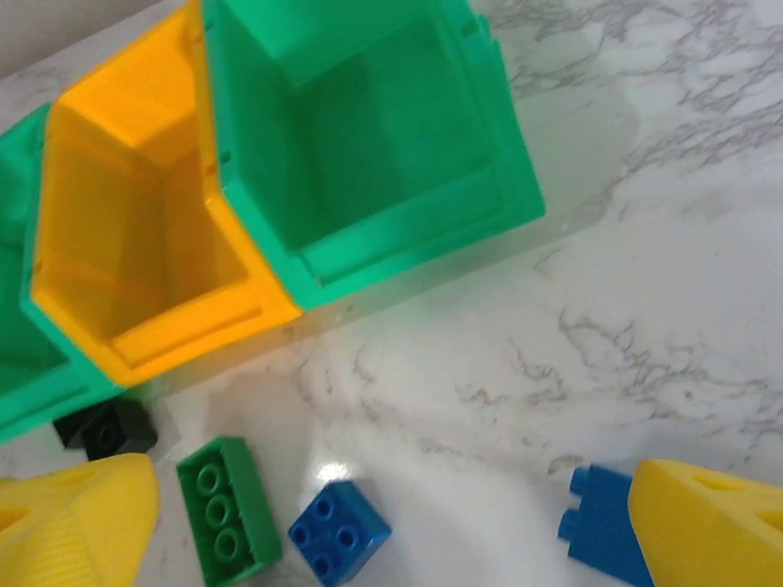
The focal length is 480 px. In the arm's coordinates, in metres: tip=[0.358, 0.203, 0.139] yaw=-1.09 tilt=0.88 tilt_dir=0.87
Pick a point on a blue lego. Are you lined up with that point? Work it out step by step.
Blue lego: pixel (600, 532)
Spot straight below the gripper: (519, 481)
Error right in the image ~ 0.031 m
Error up in the image ~ -0.015 m
Image right, in the arm's axes = (cos(yaw), sin(yaw)) = (cos(-1.09), sin(-1.09)) = (0.462, -0.887)
Image up, in the arm's axes = (-sin(yaw), cos(yaw)) = (0.887, 0.462)
Move = error right * image right + error up * image up = 0.031 * (0.462, -0.887) + (-0.015) * (0.887, 0.462) = (0.001, -0.034) m
Goal = tip + move = (0.358, 0.203) + (0.001, -0.034) = (0.359, 0.169) m
Distance to move = sqrt(0.001**2 + (-0.034)**2) = 0.034 m
Lined up (within 0.02 m)? 0.034 >= 0.02, so no
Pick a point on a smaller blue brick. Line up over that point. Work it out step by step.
Smaller blue brick: pixel (340, 531)
Spot straight below the gripper: (519, 481)
Error right in the image ~ -0.071 m
Error up in the image ~ -0.019 m
Image right, in the arm's axes = (cos(yaw), sin(yaw)) = (cos(-1.09), sin(-1.09)) = (0.462, -0.887)
Image up, in the arm's axes = (-sin(yaw), cos(yaw)) = (0.887, 0.462)
Move = error right * image right + error up * image up = -0.071 * (0.462, -0.887) + (-0.019) * (0.887, 0.462) = (-0.050, 0.054) m
Goal = tip + move = (0.358, 0.203) + (-0.050, 0.054) = (0.308, 0.257) m
Distance to move = sqrt((-0.050)**2 + 0.054**2) = 0.074 m
Lined up before moving (within 0.02 m)? 0.074 >= 0.02, so no
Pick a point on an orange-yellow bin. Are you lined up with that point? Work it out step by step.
Orange-yellow bin: pixel (140, 278)
Spot straight below the gripper: (519, 481)
Error right in the image ~ -0.213 m
Error up in the image ~ 0.115 m
Image right, in the arm's axes = (cos(yaw), sin(yaw)) = (cos(-1.09), sin(-1.09)) = (0.462, -0.887)
Image up, in the arm's axes = (-sin(yaw), cos(yaw)) = (0.887, 0.462)
Move = error right * image right + error up * image up = -0.213 * (0.462, -0.887) + 0.115 * (0.887, 0.462) = (0.004, 0.242) m
Goal = tip + move = (0.358, 0.203) + (0.004, 0.242) = (0.362, 0.445) m
Distance to move = sqrt(0.004**2 + 0.242**2) = 0.242 m
Lined up (within 0.02 m)? 0.242 >= 0.02, so no
